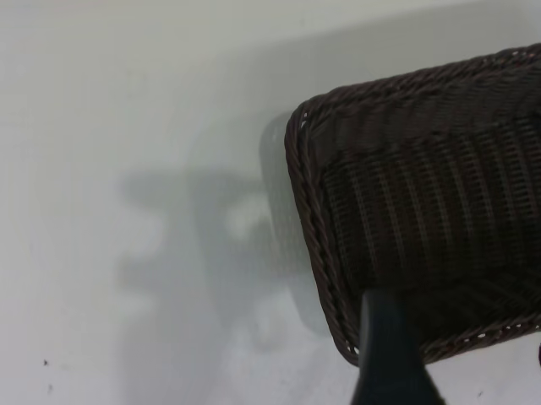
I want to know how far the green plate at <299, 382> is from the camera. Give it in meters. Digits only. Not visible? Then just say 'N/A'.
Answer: N/A
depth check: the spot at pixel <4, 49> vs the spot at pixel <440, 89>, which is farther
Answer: spot at pixel <4, 49>
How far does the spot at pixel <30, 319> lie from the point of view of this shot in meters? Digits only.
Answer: 0.426
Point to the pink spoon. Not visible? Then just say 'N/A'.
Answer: N/A
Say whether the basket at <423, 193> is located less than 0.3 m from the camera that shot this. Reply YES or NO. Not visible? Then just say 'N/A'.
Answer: NO
